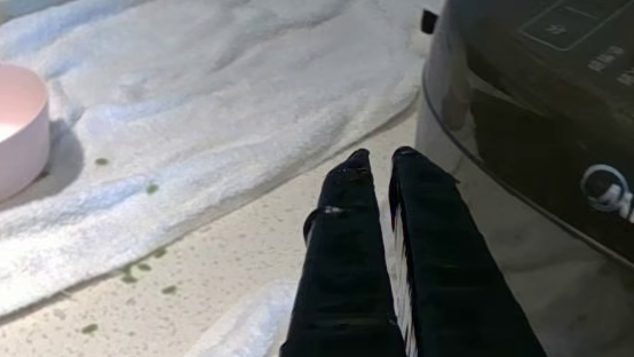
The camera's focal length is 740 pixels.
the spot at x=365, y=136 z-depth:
51.5 cm.
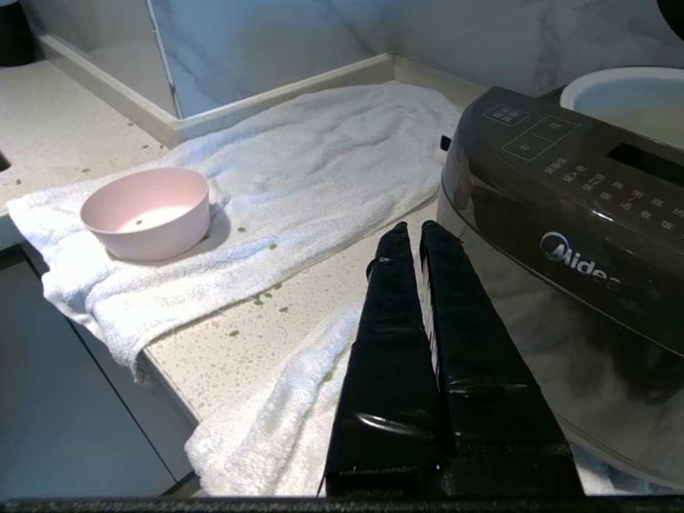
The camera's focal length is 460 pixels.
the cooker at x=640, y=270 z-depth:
18.1 cm.
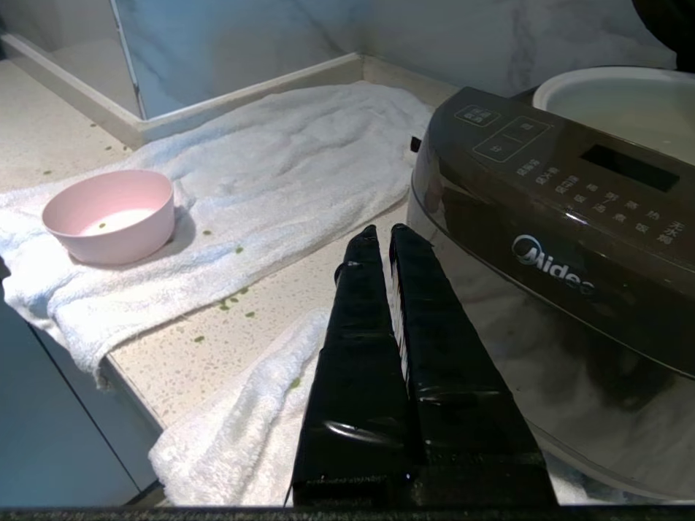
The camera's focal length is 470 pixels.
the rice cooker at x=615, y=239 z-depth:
19.3 cm.
